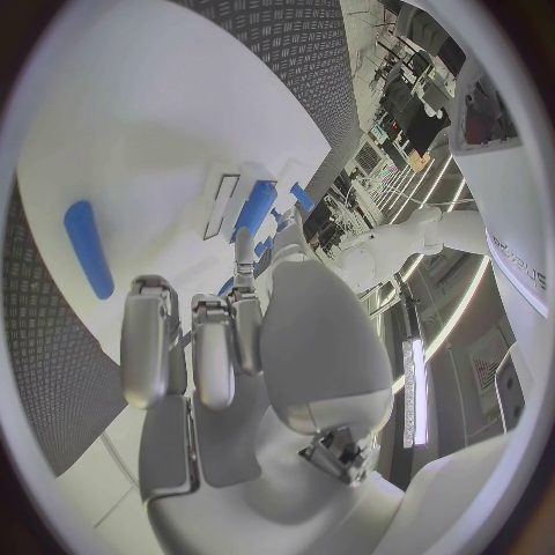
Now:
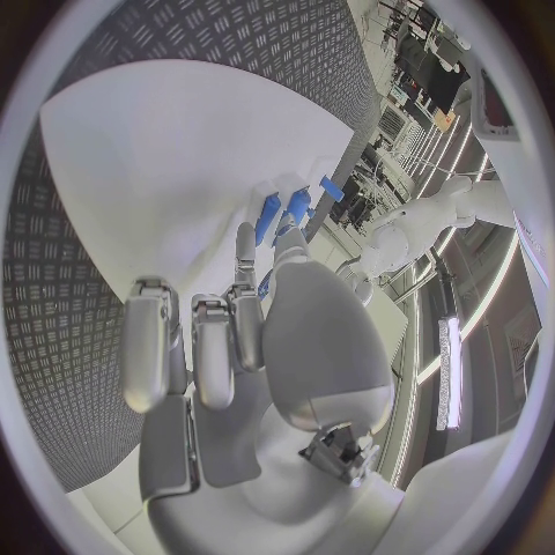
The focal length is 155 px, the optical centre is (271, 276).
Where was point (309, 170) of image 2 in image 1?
[281, 169]
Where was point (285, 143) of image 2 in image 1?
[255, 126]
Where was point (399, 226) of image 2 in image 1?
[367, 248]
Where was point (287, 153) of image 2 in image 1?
[257, 138]
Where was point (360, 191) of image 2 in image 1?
[331, 216]
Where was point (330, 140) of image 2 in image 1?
[306, 146]
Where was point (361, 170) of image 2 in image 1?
[334, 194]
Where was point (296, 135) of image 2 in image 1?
[269, 123]
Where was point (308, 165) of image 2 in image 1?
[279, 164]
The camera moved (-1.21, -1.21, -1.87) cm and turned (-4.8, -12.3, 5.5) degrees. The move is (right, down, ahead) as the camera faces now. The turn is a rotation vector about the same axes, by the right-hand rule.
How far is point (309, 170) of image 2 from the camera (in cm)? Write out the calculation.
In image 1: (281, 169)
Lens distortion: too large to triangulate
Depth by eye ≈ 17.9 cm
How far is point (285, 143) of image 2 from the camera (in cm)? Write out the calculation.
In image 1: (255, 126)
Lens distortion: too large to triangulate
Depth by eye ≈ 10.9 cm
